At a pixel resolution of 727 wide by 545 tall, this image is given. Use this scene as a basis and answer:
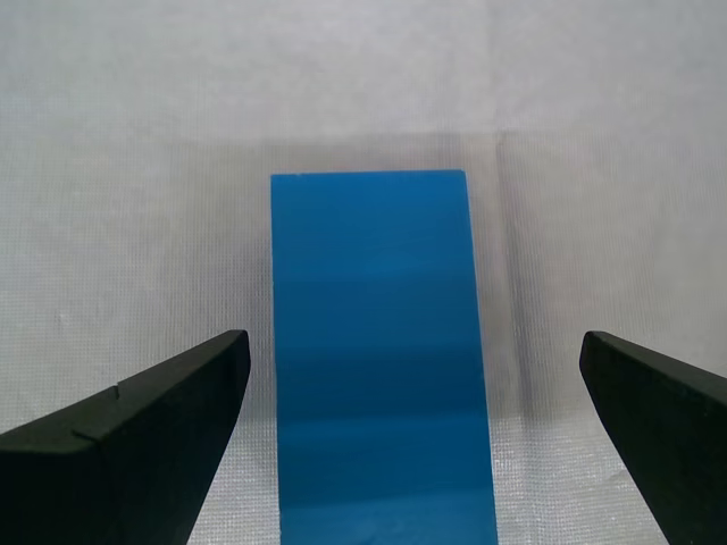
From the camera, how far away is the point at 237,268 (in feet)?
0.42

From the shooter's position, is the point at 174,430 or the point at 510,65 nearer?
the point at 174,430

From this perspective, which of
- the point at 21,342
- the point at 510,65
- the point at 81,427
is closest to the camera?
the point at 81,427

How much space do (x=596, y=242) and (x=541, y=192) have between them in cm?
2.3

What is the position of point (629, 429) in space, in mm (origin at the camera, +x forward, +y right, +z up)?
(89, 52, -31)

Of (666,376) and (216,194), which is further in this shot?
(216,194)

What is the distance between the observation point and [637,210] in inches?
5.47

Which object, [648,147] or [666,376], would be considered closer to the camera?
[666,376]

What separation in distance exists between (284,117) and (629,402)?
0.389ft

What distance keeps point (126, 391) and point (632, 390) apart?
0.304ft

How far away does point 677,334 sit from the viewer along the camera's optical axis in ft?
0.44

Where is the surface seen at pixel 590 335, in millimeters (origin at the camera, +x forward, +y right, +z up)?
(104, 51, -14)

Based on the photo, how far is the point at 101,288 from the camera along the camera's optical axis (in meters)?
0.13

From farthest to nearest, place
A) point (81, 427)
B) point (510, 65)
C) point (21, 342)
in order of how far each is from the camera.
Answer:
point (510, 65)
point (21, 342)
point (81, 427)

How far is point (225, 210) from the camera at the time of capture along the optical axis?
0.13 meters

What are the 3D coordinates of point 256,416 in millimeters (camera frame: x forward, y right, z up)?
(123, -32, -39)

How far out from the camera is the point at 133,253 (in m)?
0.13

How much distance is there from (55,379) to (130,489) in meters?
0.08

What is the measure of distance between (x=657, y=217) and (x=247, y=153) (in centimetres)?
12.9

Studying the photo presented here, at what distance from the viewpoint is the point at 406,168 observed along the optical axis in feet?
0.45

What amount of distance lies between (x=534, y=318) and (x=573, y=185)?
0.145ft

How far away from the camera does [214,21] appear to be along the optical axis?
141mm

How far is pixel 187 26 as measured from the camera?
0.14 meters
